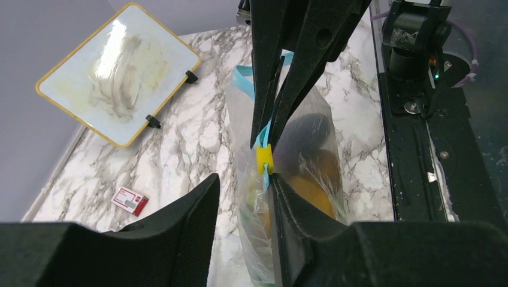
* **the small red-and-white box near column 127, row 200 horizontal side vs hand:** Left.
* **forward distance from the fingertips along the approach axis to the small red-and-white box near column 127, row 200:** 15.9 centimetres.
